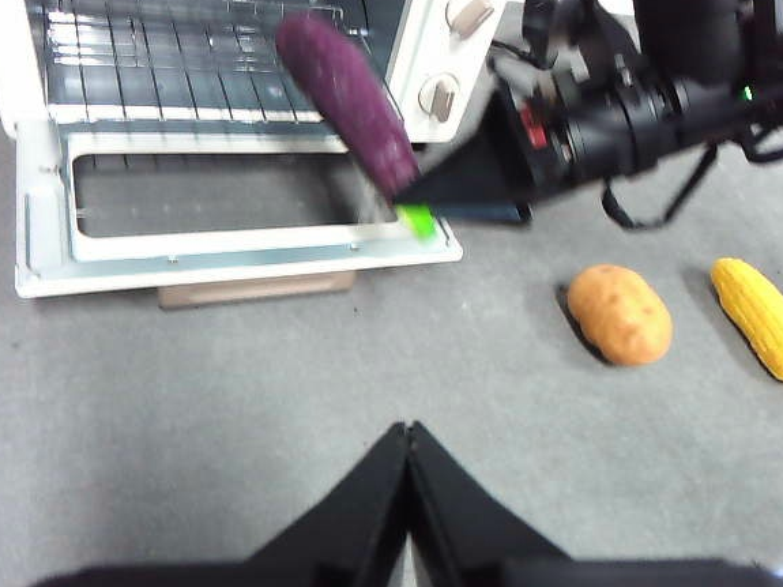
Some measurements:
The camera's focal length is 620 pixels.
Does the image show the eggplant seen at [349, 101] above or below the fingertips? above
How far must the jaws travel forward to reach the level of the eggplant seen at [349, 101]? 283 mm
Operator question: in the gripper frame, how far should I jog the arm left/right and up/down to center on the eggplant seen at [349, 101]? 35 mm left, 63 mm up
